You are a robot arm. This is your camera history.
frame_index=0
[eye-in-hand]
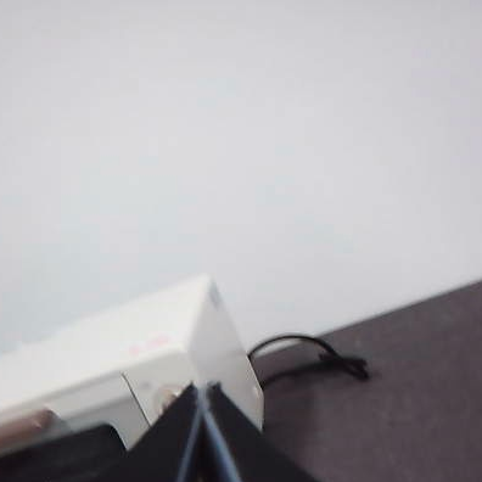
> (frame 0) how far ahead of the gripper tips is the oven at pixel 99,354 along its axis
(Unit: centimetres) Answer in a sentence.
The oven at pixel 99,354 lies ahead of the gripper tips, along the gripper axis, by 37.0 centimeters.
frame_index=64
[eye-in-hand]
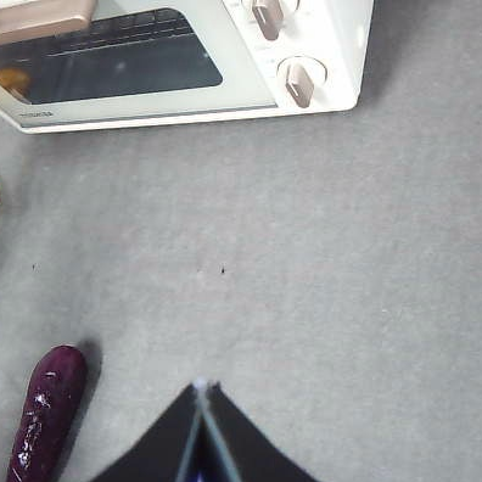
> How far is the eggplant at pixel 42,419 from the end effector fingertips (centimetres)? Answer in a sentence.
Distance from the claw tips to the eggplant at pixel 42,419 is estimated at 36.9 centimeters.
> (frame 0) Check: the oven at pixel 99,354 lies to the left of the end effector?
yep
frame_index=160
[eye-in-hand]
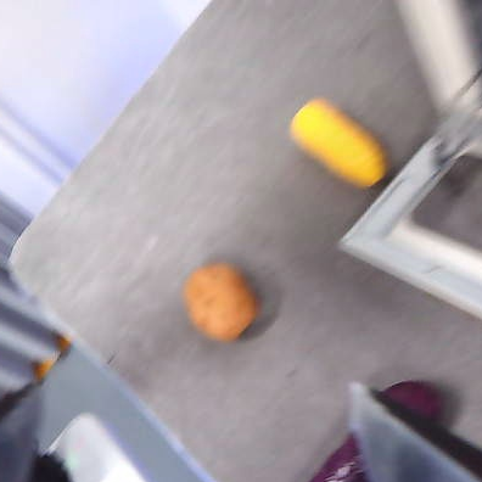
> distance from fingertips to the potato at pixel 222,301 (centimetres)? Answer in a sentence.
The distance from the fingertips to the potato at pixel 222,301 is 38.0 centimeters.
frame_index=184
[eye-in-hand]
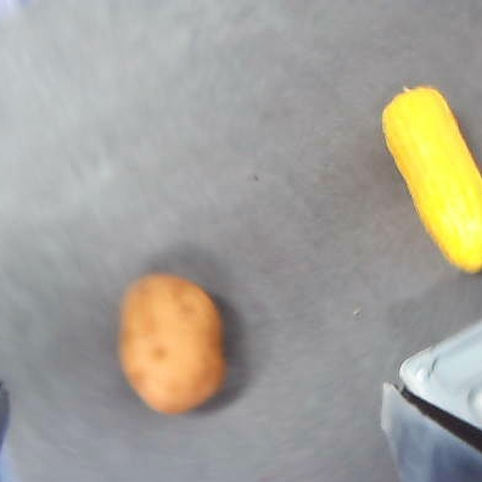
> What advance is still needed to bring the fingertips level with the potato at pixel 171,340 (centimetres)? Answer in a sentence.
Counting only the direction the gripper points, the potato at pixel 171,340 is ahead of the jaw tips by 16.7 centimeters.
